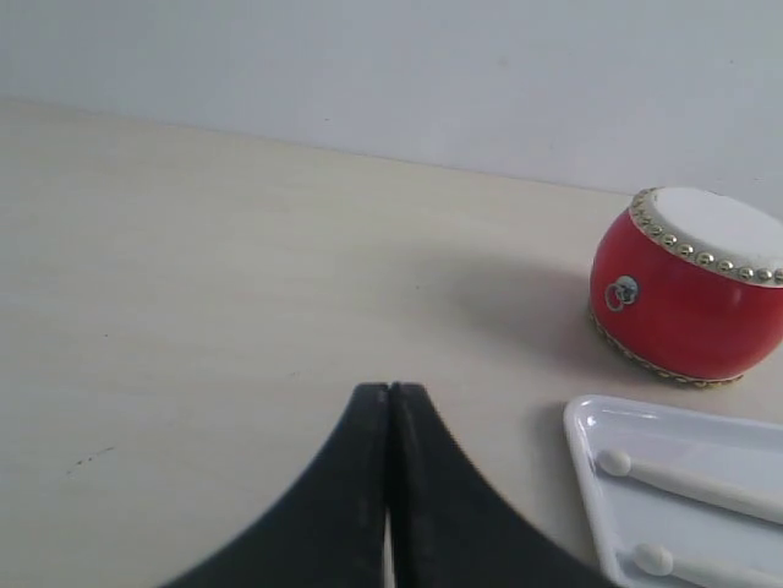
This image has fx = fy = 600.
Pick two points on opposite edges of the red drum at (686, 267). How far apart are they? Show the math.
Physical size: about 14.8 cm
Opposite edges: (686, 189), (686, 382)
Size in the image = 382 - 189 = 193 px
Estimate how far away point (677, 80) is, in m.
0.678
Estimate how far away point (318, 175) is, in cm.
64.0
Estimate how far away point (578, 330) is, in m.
0.480
